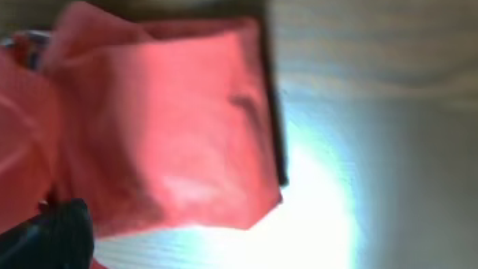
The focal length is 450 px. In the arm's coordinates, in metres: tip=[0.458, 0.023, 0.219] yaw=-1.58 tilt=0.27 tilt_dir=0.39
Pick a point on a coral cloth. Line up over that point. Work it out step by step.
Coral cloth: pixel (130, 131)
Going straight down, the gripper lands at: (342, 61)
Offset right in the picture ~ -0.144 m
Offset up in the picture ~ -0.046 m
Picture right, in the arm's axes = (cos(yaw), sin(yaw)) = (cos(-1.58), sin(-1.58)) = (-0.009, -1.000)
Picture up, in the arm's axes = (-sin(yaw), cos(yaw)) = (1.000, -0.009)
Move = offset right * picture right + offset up * picture up = -0.144 * (-0.009, -1.000) + (-0.046) * (1.000, -0.009) = (-0.045, 0.144) m
Goal = tip + move = (0.458, 0.023) + (-0.045, 0.144) = (0.413, 0.167) m
Distance to move = sqrt((-0.045)**2 + 0.144**2) = 0.151 m
Already lined up (within 0.02 m)? 0.151 >= 0.02, so no
